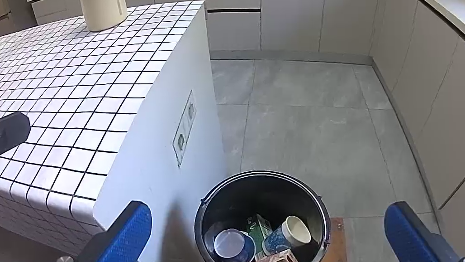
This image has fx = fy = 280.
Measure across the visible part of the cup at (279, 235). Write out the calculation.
True size ≈ 9.3 cm
Edge pixels: (263, 240), (307, 227)
Size in the image = √((307 - 263)² + (240 - 227)²) = 46 px
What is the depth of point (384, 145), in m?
1.484
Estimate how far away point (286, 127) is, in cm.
158.5
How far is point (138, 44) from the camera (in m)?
0.546
